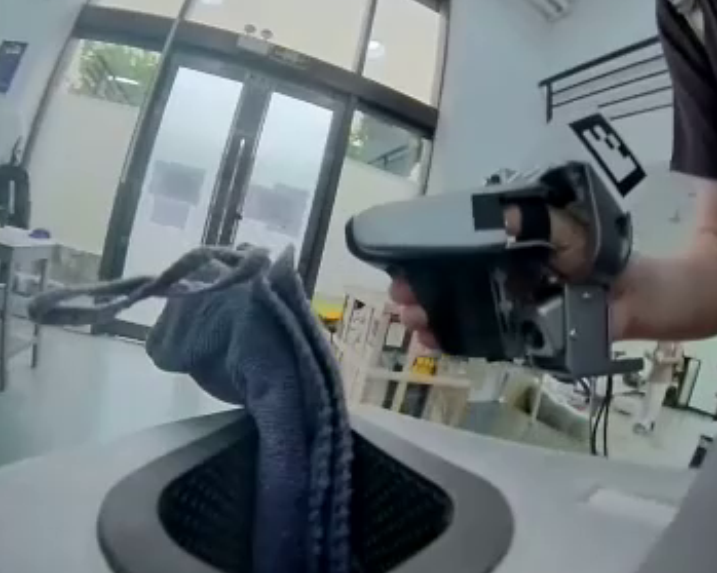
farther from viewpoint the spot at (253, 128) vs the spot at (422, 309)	the spot at (253, 128)
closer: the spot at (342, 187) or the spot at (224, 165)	the spot at (224, 165)
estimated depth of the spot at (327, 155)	2.52 m
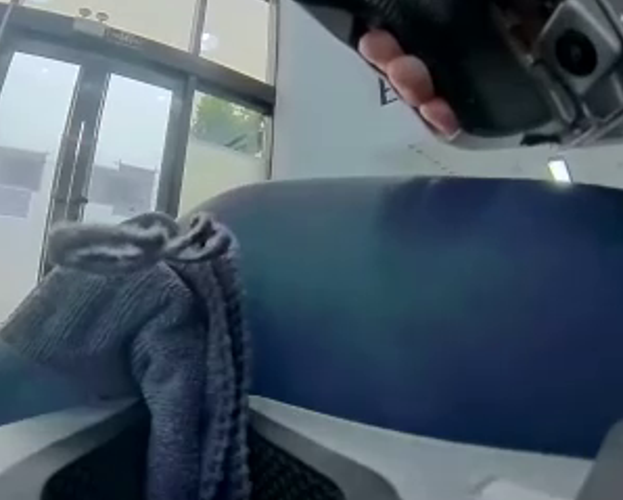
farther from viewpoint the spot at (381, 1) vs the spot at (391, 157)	the spot at (391, 157)
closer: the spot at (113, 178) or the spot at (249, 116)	the spot at (113, 178)
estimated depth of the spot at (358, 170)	3.44 m
